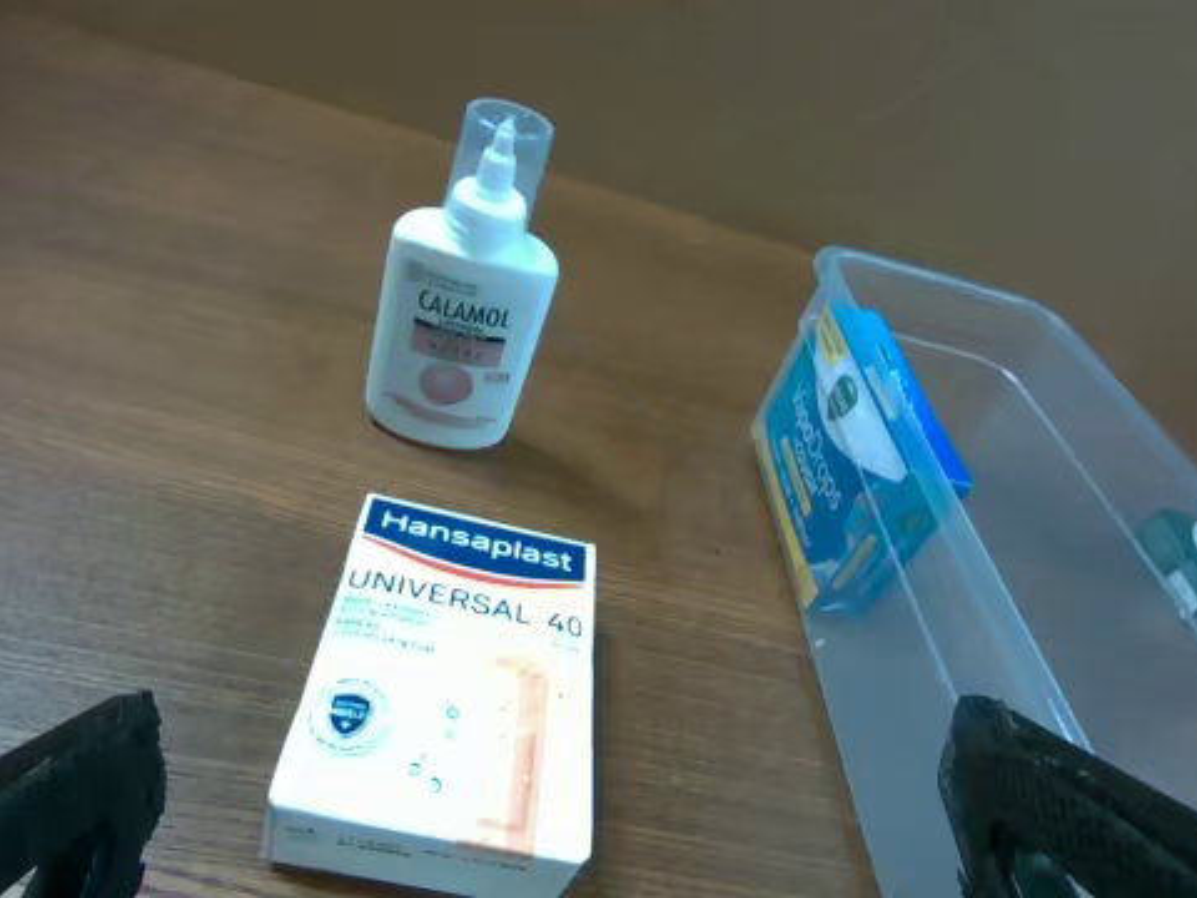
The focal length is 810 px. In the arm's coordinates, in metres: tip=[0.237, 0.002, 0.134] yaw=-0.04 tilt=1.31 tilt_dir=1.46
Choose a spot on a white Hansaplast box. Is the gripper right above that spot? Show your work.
White Hansaplast box: at (432, 794)
Going straight down, the gripper lands: below the image
Gap right in the image ≈ 0.001 m
Gap up in the image ≈ 0.046 m
Image right, in the arm's axes = (cos(yaw), sin(yaw)) = (cos(-0.04), sin(-0.04)) = (0.999, -0.040)
Image up, in the arm's axes = (-sin(yaw), cos(yaw)) = (0.040, 0.999)
Move = gap right * image right + gap up * image up = 0.001 * (0.999, -0.040) + 0.046 * (0.040, 0.999) = (0.003, 0.046) m
Goal = tip + move = (0.237, 0.002) + (0.003, 0.046) = (0.240, 0.048) m
Distance to move = sqrt(0.003^2 + 0.046^2) = 0.046 m
Lined up (within 0.02 m)? 0.046 >= 0.02, so no
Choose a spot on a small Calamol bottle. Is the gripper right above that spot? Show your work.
Small Calamol bottle: at (470, 270)
Going straight down, the gripper lands: below the image
Gap right in the image ≈ -0.015 m
Gap up in the image ≈ 0.209 m
Image right, in the arm's axes = (cos(yaw), sin(yaw)) = (cos(-0.04), sin(-0.04)) = (0.999, -0.040)
Image up, in the arm's axes = (-sin(yaw), cos(yaw)) = (0.040, 0.999)
Move = gap right * image right + gap up * image up = -0.015 * (0.999, -0.040) + 0.209 * (0.040, 0.999) = (-0.007, 0.209) m
Goal = tip + move = (0.237, 0.002) + (-0.007, 0.209) = (0.230, 0.211) m
Distance to move = sqrt((-0.007)^2 + 0.209^2) = 0.209 m
Lined up (within 0.02 m)? 0.209 >= 0.02, so no
